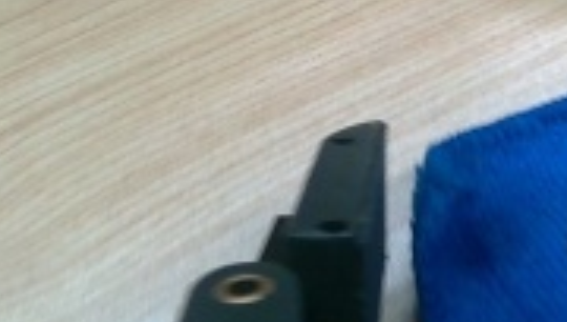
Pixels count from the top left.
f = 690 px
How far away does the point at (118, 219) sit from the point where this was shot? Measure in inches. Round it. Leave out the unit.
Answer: 5
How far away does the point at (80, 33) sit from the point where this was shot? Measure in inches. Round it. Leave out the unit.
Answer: 6
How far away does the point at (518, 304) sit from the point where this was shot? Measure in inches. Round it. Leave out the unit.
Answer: 4
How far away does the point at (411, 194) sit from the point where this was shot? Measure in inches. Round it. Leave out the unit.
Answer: 5
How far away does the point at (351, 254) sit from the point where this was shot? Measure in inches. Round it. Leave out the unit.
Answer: 3
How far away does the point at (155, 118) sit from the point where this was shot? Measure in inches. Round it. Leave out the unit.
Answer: 6
